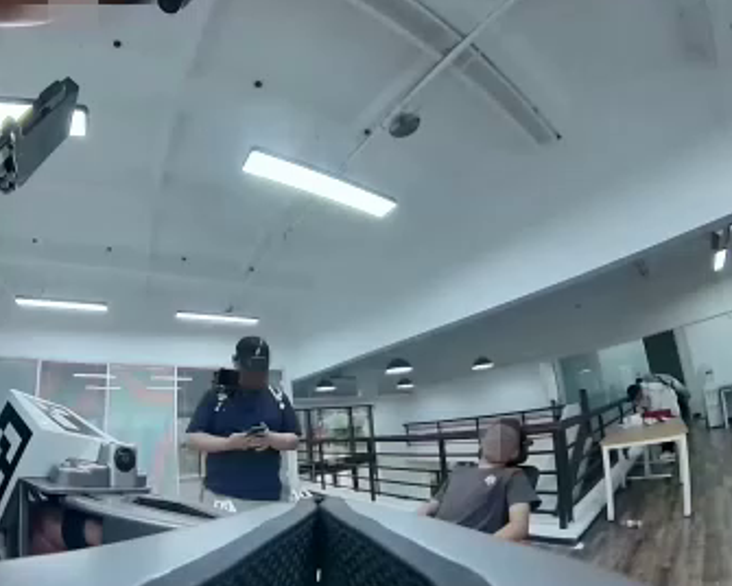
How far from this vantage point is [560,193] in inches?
107.51

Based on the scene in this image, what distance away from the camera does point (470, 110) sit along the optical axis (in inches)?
104.61

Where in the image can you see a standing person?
(245, 431)

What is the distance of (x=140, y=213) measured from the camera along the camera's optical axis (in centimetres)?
309.7

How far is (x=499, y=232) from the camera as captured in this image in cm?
317.4

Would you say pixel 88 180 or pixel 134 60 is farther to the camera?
pixel 88 180

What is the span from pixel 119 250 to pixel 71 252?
0.690 metres

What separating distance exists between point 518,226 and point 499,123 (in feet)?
3.088

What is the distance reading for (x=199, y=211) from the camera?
3304 millimetres

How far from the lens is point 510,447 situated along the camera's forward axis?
1.564 metres

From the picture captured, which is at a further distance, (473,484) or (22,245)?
(22,245)

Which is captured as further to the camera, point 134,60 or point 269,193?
point 269,193

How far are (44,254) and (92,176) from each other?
5.960ft

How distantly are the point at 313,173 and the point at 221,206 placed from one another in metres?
1.734

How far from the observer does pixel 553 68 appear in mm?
2168

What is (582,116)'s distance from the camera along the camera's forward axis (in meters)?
2.596

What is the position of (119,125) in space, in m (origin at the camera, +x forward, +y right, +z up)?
(2.133, -1.956, 1.440)

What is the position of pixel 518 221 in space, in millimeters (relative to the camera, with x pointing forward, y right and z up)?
(3027, 1443, 680)
